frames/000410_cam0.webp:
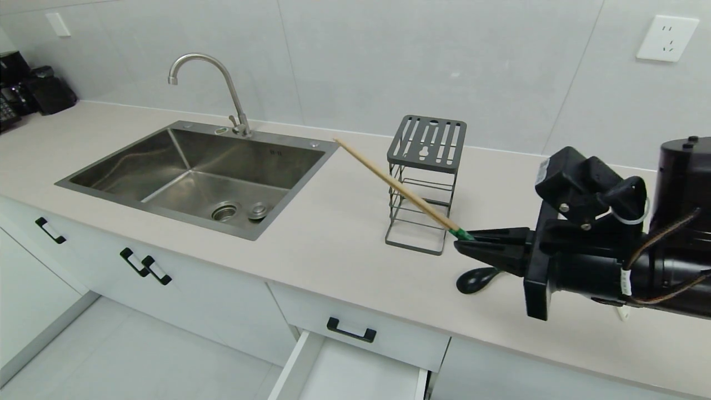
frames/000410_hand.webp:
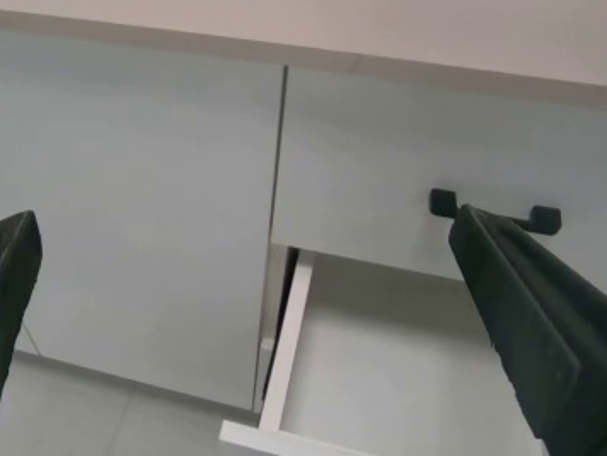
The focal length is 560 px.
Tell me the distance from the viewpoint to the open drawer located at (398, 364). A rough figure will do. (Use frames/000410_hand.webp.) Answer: approximately 66 cm
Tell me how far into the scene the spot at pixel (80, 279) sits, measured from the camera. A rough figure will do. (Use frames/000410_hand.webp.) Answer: approximately 63 cm
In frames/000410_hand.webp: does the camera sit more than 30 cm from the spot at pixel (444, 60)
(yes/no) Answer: yes
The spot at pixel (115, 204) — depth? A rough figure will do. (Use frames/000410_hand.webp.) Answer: approximately 52 cm
